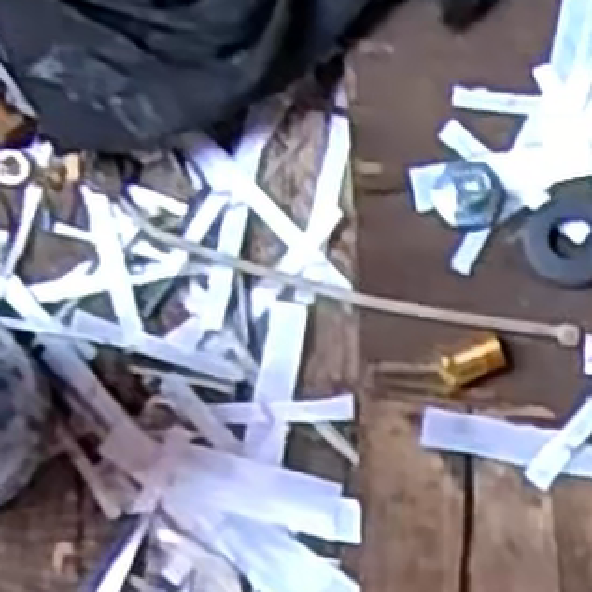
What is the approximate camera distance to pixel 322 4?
0.451 m

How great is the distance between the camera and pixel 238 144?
0.468 m

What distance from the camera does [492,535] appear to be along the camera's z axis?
0.433 meters

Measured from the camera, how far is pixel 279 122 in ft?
1.542

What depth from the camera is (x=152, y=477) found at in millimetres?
449

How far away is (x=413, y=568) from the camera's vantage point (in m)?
0.424

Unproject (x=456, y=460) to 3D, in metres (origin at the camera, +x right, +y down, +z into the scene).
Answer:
(0.049, 0.050, 0.437)

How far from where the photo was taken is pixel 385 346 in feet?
1.449

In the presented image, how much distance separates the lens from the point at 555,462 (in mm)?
434

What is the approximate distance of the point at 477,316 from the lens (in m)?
0.441

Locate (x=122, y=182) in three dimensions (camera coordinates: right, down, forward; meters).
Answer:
(-0.055, -0.036, 0.466)

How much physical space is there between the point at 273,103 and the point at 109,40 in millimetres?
58

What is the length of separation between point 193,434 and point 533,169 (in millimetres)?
134

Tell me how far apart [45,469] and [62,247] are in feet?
0.233

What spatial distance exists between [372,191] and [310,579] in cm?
12.0

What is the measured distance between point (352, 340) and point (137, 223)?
0.078 meters

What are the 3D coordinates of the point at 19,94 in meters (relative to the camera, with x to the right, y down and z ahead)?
(-0.088, -0.064, 0.469)
